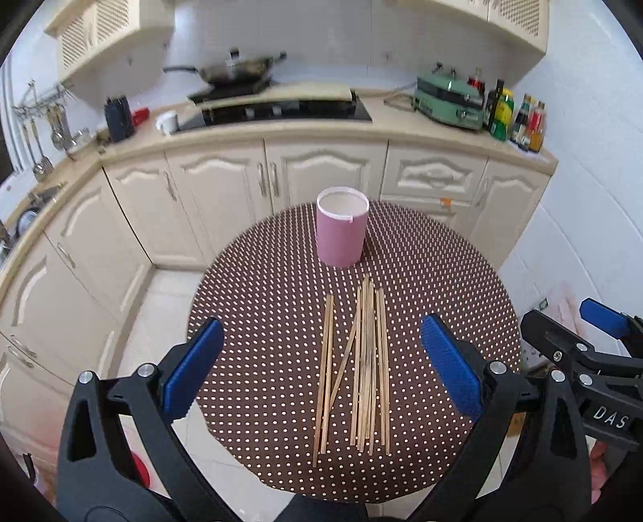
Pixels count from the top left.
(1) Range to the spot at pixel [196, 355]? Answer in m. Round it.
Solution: 0.09 m
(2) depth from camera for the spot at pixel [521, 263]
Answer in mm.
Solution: 966 mm
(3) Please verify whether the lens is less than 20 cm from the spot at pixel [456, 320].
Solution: No
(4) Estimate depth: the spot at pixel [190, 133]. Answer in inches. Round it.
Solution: 28 in
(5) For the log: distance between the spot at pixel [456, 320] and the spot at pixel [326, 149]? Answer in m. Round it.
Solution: 0.63 m
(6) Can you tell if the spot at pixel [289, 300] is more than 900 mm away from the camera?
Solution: No
